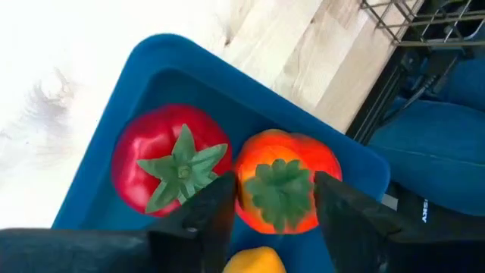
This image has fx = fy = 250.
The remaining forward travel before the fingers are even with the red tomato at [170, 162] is 12 millimetres.
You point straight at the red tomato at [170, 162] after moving 46 millimetres left and 3 millimetres up.
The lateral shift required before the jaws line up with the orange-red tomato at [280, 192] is 4 millimetres right.
